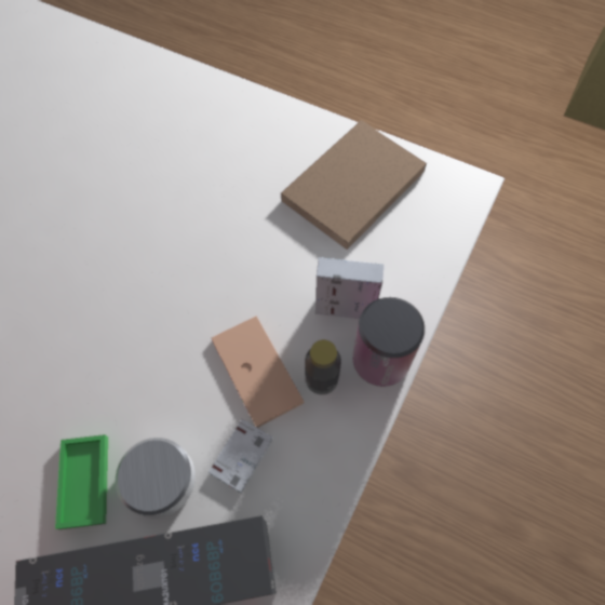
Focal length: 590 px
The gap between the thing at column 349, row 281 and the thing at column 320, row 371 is 6.6 centimetres.
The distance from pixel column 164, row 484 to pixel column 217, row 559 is 11.3 centimetres.
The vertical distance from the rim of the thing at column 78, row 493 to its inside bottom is 0.8 centimetres.
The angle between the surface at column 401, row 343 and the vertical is 90 degrees.
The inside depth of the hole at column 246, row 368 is 0.3 centimetres.
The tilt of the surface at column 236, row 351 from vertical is 90 degrees.
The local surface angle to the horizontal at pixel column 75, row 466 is 0 degrees.
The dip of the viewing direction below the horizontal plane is 64 degrees.
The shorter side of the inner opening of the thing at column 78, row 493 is 4.1 centimetres.
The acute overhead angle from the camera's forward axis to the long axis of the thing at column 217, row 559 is 81 degrees.
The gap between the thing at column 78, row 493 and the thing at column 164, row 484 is 1.8 centimetres.
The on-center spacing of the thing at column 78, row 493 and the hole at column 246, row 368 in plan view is 22.9 centimetres.
